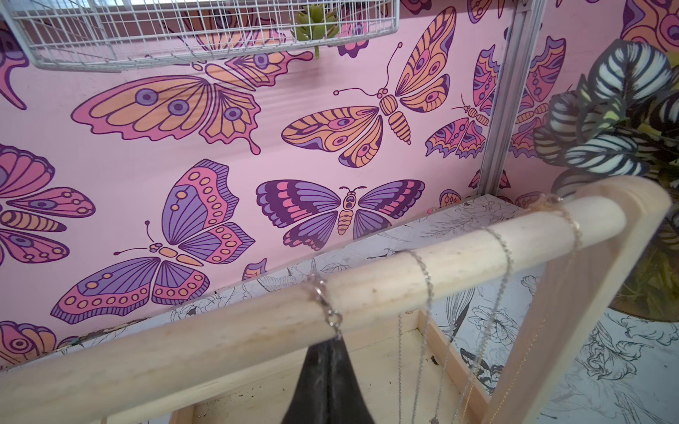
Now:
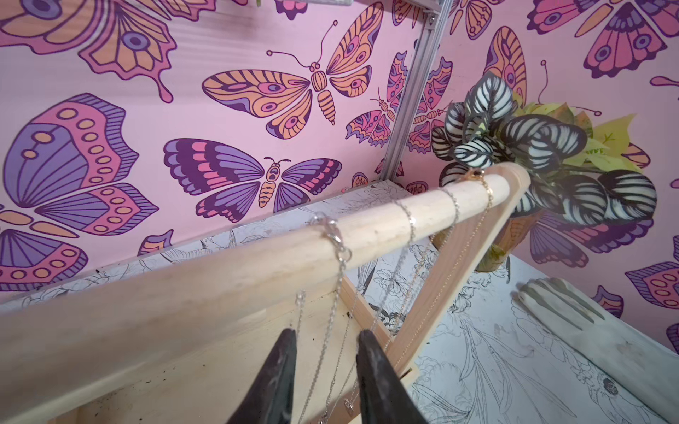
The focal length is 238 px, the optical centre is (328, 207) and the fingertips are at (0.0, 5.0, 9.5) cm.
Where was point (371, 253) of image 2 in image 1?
[369, 315]
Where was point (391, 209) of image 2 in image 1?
[402, 261]
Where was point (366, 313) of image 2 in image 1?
[455, 365]
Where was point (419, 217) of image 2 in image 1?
[439, 270]
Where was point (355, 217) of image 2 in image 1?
[350, 273]
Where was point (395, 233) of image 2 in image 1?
[402, 291]
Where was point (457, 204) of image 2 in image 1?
[507, 248]
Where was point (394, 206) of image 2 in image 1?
[408, 257]
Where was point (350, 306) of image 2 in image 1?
[436, 350]
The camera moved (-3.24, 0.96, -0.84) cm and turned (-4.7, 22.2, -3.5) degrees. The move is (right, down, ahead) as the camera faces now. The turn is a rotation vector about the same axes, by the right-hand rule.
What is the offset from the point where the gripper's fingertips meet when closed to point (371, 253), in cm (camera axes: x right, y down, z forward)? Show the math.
Match in image 1: (369, 315)
Lens distortion: small
Without the rotation = (369, 315) rotated by (4.7, -22.2, 3.5) degrees = (270, 293)
Parallax in x = 270 - 371 = -101 px
Pixels from centre = 270 - 328 = -58 px
Depth = (focal length · move right - pixels from centre · move ahead) / parallax = (238 · (-3.24) - (-58) · (-0.84)) / (-101) = (-771.12 - 48.72) / (-101) = -819.84 / (-101) = 8.1 cm
Right of the camera = (x - centre x) · depth / focal length = (371 - 328) · 8.1 / 238 = 1.5 cm
Down from the camera = (y - centre y) · depth / focal length = (253 - 207) · 8.1 / 238 = 1.6 cm
Offset = (right, down, depth) - fingertips = (1.5, 1.6, 8.1) - (0.0, 5.0, 9.5) = (1.5, -3.4, -1.4) cm
Would the fingertips close on that exact spot? no
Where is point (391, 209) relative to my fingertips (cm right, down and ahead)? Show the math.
Match in image 1: (402, 261)
Lens distortion: small
Without the rotation = (402, 261) rotated by (4.7, -22.2, 3.5) degrees = (304, 240)
Parallax in x = 304 - 391 = -87 px
Pixels from centre = 304 - 328 = -24 px
Depth = (focal length · move right - pixels from centre · move ahead) / parallax = (238 · (-3.24) - (-24) · (-0.84)) / (-87) = (-771.12 - 20.16) / (-87) = -791.28 / (-87) = 9.1 cm
Right of the camera = (x - centre x) · depth / focal length = (391 - 328) · 9.1 / 238 = 2.4 cm
Down from the camera = (y - centre y) · depth / focal length = (209 - 207) · 9.1 / 238 = 0.1 cm
Offset = (right, down, depth) - fingertips = (2.4, 0.1, 9.1) - (0.0, 5.0, 9.5) = (2.4, -4.9, -0.4) cm
Would the fingertips close on that exact spot? no
